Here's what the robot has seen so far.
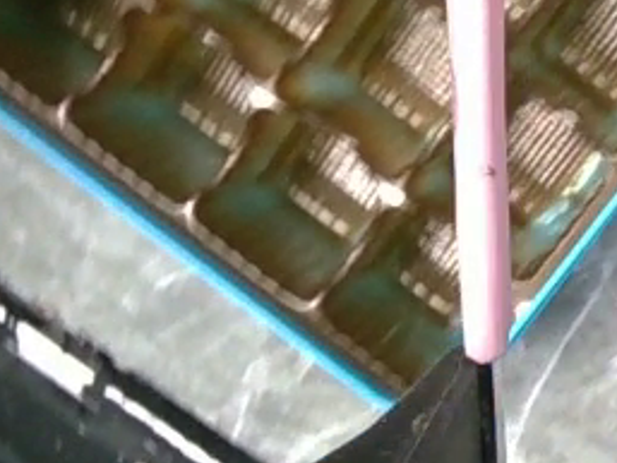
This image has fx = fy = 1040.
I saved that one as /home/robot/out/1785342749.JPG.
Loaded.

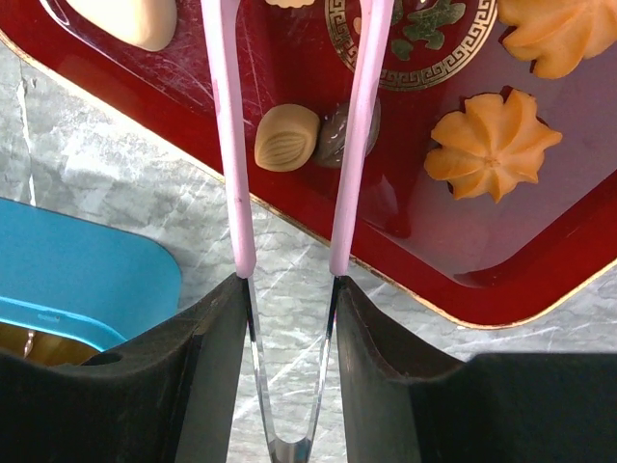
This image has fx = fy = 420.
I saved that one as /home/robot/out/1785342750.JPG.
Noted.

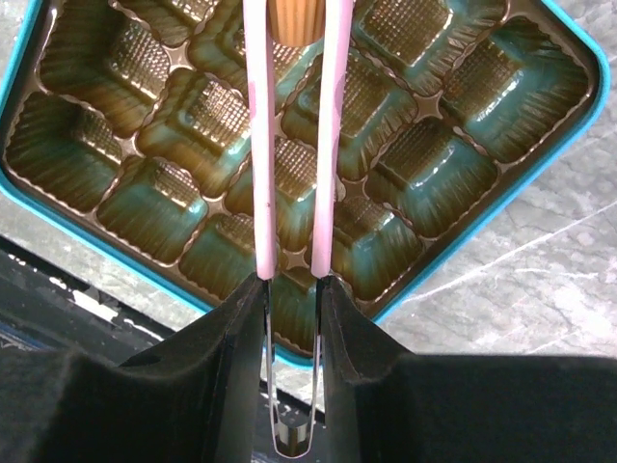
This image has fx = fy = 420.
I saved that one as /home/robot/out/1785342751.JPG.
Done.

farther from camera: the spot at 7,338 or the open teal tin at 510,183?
The spot at 7,338.
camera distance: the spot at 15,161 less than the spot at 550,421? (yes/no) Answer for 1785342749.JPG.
No.
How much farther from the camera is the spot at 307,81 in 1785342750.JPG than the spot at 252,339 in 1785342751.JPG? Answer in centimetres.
6.2 cm.
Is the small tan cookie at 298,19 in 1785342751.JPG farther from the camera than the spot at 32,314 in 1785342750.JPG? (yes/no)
No.
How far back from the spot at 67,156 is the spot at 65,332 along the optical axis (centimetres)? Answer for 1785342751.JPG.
8.2 cm.
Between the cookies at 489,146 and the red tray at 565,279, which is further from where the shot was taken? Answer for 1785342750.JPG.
The red tray.
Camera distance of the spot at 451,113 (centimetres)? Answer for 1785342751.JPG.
20.0 cm.
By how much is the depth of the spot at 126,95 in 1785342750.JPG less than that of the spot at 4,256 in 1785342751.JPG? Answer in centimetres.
11.9 cm.
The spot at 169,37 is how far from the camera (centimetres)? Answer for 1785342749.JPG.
32.5 cm.
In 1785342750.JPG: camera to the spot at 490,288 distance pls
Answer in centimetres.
19.1 cm.
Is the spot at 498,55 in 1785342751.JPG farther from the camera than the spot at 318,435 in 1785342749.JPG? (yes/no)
No.
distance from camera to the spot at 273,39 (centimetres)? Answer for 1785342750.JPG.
14.1 cm.
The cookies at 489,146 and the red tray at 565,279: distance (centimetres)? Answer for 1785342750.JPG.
7.0 cm.
